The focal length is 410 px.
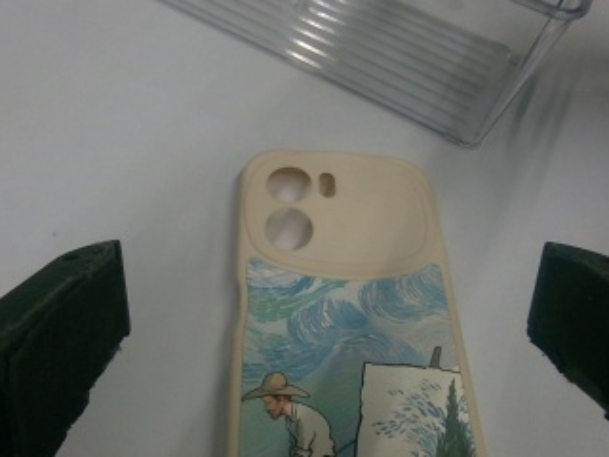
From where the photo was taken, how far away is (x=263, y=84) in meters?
0.213

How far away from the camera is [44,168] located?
0.566 ft

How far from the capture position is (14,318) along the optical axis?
0.196 feet

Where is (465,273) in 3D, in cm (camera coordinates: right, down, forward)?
(6.7, 1.9, 17.3)

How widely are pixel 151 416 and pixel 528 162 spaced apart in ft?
0.658

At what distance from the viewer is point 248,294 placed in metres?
0.144

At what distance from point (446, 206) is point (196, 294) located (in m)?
0.115

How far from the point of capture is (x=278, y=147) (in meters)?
0.193

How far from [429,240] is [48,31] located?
22.1cm

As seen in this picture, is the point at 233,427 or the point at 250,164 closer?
the point at 233,427

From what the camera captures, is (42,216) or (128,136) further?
(128,136)

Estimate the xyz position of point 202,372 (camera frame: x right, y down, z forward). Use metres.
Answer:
(-0.035, 0.050, 0.141)

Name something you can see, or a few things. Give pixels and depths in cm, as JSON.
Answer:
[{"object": "phone case", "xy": [343, 315], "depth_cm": 14.4}]

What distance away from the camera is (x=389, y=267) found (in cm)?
15.6

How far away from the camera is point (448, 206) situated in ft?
0.619

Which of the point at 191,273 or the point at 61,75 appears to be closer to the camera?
the point at 191,273

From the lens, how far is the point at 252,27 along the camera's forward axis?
0.233 m

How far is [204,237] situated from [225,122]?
0.205ft
